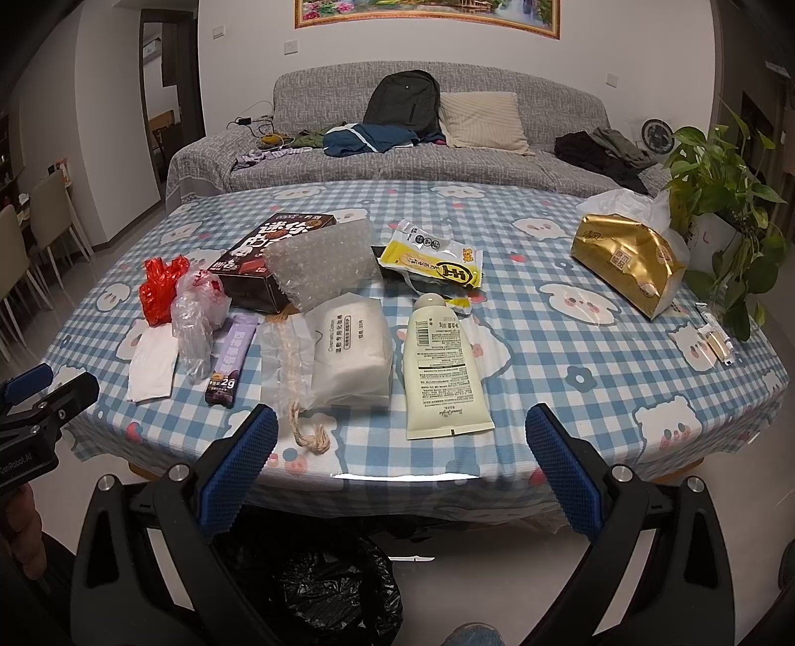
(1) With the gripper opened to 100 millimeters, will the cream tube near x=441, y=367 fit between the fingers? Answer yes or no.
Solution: Yes
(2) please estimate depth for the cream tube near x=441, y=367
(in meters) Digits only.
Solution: 0.232
